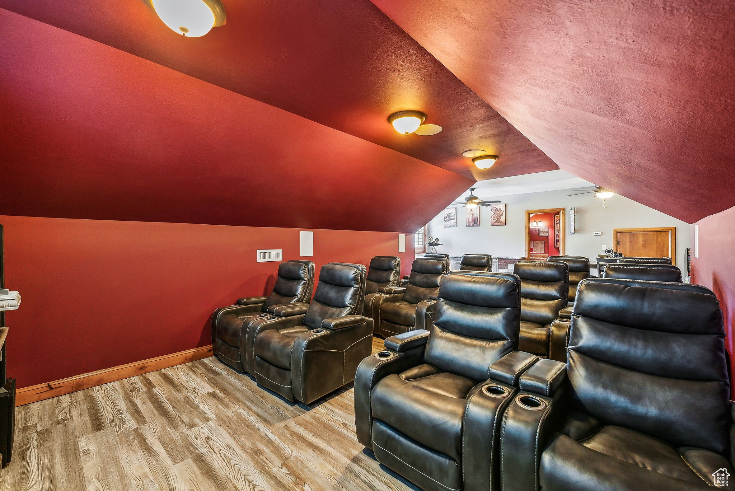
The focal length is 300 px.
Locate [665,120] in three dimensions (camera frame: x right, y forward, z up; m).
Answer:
(1.09, 1.10, 0.46)

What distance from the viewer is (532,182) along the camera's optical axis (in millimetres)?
7121

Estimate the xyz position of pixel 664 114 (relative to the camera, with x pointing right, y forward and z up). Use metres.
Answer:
(1.06, 1.07, 0.46)

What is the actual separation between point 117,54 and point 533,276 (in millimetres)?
3888

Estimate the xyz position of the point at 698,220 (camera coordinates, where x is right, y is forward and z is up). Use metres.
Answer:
(3.12, 2.84, 0.23)

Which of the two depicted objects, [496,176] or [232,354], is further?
[496,176]

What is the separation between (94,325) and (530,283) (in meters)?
4.35

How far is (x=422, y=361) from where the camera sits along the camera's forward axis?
7.02 feet

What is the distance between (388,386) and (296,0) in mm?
1984

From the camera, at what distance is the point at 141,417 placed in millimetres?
2305

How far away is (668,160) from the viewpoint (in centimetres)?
149

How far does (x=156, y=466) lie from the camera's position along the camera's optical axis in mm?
1807

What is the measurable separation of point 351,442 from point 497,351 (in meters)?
1.13

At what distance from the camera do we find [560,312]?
112 inches

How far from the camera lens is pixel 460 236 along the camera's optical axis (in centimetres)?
1023

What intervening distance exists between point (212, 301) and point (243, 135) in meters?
2.01

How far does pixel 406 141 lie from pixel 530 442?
2900mm

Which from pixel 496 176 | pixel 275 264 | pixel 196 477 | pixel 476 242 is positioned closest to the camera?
pixel 196 477

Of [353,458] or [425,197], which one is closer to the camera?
[353,458]

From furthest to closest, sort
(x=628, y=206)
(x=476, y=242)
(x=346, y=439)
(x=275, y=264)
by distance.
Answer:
(x=476, y=242), (x=628, y=206), (x=275, y=264), (x=346, y=439)

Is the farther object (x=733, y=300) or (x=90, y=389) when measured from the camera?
(x=90, y=389)

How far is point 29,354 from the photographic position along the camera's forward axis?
2.52 meters

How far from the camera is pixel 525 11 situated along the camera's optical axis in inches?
36.9
